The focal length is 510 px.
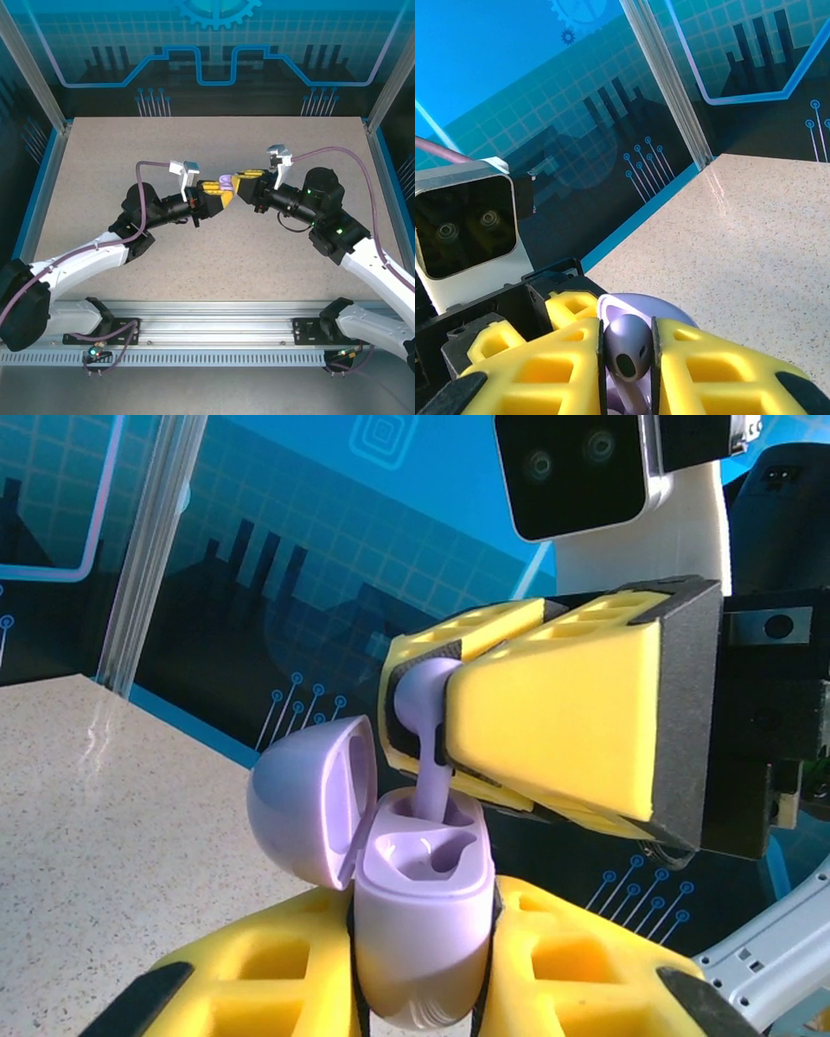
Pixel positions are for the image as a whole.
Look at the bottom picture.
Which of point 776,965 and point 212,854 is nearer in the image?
point 776,965

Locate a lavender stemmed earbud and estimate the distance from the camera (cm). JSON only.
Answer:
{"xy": [416, 706], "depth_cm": 8.8}

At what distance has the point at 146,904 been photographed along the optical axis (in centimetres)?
44.0

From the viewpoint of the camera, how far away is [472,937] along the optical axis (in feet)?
0.220

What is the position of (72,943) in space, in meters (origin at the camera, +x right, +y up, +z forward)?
(-0.262, -0.166, 0.381)

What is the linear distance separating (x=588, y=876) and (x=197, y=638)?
66.1 centimetres

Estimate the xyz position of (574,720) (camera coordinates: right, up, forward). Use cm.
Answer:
(2.7, 0.1, 8.5)

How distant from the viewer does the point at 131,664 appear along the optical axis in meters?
0.775

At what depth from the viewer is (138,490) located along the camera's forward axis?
26.60 inches

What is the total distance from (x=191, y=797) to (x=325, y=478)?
1.443 ft

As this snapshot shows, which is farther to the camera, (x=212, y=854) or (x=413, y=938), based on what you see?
(x=212, y=854)

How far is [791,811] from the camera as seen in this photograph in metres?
0.125

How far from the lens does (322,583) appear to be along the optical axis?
2.265 feet

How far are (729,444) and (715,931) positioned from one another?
2.365ft

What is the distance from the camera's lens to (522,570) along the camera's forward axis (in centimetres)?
62.7

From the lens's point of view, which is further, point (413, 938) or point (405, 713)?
point (405, 713)

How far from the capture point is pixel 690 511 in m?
0.137

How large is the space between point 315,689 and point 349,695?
0.052 m
